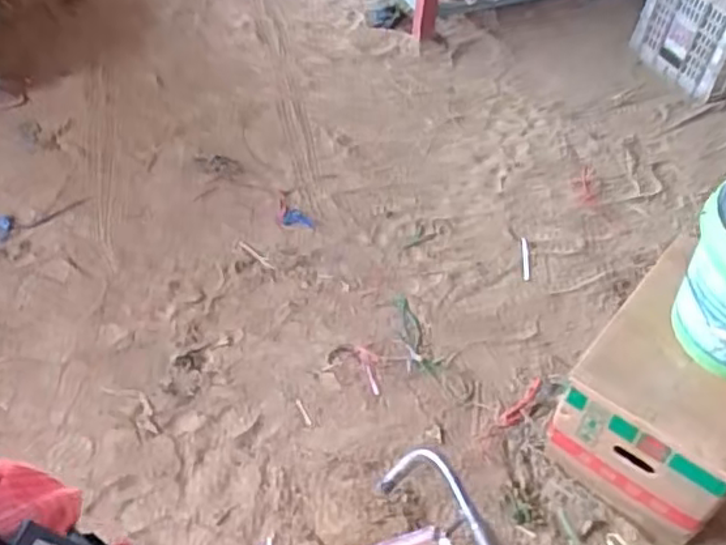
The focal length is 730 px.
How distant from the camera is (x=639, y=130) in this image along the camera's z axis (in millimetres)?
1743

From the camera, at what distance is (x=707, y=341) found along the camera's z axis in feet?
3.464

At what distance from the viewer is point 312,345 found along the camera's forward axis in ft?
4.629

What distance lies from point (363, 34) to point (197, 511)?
1.378 m

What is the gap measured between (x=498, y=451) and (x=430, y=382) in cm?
17.4

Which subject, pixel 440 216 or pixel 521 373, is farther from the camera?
pixel 440 216

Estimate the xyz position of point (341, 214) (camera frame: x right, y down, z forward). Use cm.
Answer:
(-4.8, -13.0, 164.0)

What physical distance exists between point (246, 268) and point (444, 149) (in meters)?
0.589

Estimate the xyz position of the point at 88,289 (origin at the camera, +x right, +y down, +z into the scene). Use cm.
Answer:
(-54.3, 3.2, 146.4)

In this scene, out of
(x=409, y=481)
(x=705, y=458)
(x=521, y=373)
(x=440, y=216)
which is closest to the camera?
(x=705, y=458)

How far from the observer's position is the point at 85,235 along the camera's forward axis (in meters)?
1.530

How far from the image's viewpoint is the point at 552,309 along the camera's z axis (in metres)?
1.456

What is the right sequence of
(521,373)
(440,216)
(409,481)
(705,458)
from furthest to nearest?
(440,216), (521,373), (409,481), (705,458)

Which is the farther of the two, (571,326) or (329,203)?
(329,203)

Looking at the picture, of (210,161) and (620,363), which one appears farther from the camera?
(210,161)

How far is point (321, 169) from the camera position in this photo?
172.3 centimetres

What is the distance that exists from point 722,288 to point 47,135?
143.1 cm

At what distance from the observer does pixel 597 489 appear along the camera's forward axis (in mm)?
1203

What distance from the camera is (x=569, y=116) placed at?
1778 millimetres

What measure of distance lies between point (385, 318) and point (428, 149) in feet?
1.518

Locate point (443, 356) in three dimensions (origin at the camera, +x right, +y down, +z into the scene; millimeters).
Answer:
(154, 158, 1403)

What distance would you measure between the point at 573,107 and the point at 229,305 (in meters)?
0.971

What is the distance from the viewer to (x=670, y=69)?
176.8 cm
